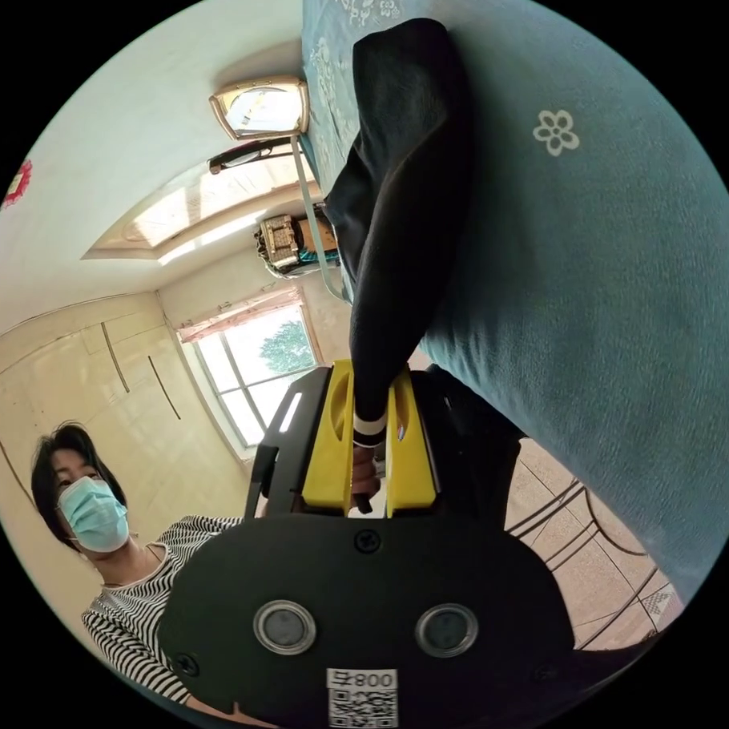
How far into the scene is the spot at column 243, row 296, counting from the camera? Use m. The photo places the spot at column 243, row 296 at a depth of 3.67 meters.
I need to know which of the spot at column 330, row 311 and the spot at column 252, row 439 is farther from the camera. Seen from the camera, of the spot at column 330, row 311 and the spot at column 252, row 439 the further one is the spot at column 252, row 439.
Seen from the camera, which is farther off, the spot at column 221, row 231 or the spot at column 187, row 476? Comparing the spot at column 187, row 476 and the spot at column 221, row 231, the more distant object is the spot at column 187, row 476.
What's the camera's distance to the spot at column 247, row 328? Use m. The camera is separated from the spot at column 247, row 328 by 4.12 meters.
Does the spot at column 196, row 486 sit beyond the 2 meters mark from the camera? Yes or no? Yes
